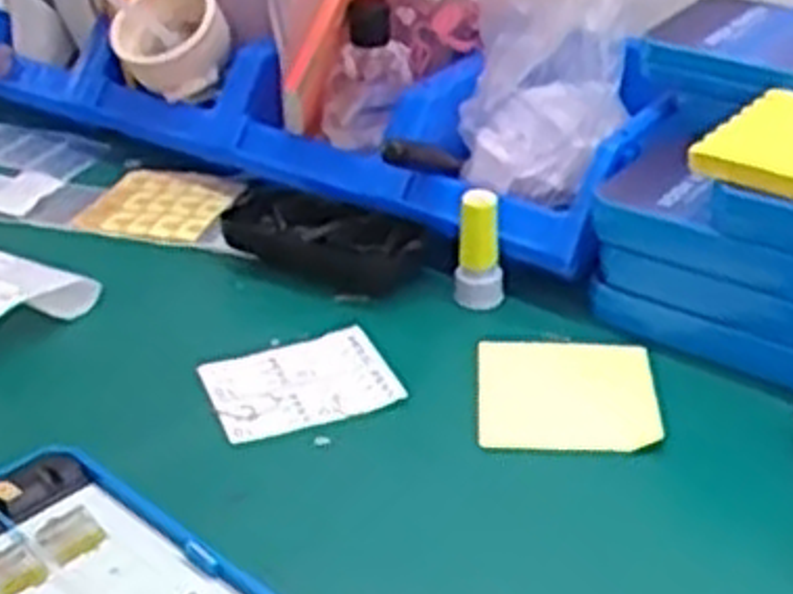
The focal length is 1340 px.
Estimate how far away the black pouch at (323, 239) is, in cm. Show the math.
Endpoints: (221, 214), (421, 266)
True size: about 11.0 cm
Size in pixels = sqrt((421 - 221)^2 + (266 - 214)^2) = 207 px
Distance from the camera = focal length * true size / size in pixels = 1340 * 11.0 / 207 = 71.2 cm
